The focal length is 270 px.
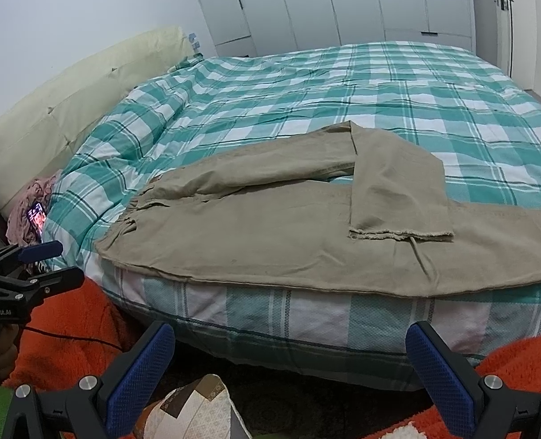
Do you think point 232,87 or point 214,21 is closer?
point 232,87

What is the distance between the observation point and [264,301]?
35.0 cm

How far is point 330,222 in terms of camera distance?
393 millimetres

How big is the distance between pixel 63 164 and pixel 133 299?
0.885m

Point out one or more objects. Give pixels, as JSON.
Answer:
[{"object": "patchwork cushion", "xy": [196, 423]}]

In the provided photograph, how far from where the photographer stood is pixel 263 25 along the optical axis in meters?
1.809

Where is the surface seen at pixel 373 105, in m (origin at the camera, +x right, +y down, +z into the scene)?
(0.295, -0.345, 0.720)

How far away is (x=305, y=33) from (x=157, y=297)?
217.5 cm

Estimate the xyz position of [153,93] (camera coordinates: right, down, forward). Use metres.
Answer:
(-0.518, -0.560, 1.037)

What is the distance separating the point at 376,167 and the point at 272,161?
21.1cm

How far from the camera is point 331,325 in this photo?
1.043 ft

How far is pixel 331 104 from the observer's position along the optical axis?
0.774 metres

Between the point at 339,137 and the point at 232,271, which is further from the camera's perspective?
the point at 339,137

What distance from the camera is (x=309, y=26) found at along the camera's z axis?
5.768 ft

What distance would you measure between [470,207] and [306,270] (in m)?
0.286

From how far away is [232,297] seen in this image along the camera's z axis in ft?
1.190

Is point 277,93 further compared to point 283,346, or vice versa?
point 277,93

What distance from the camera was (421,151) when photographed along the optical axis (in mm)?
473
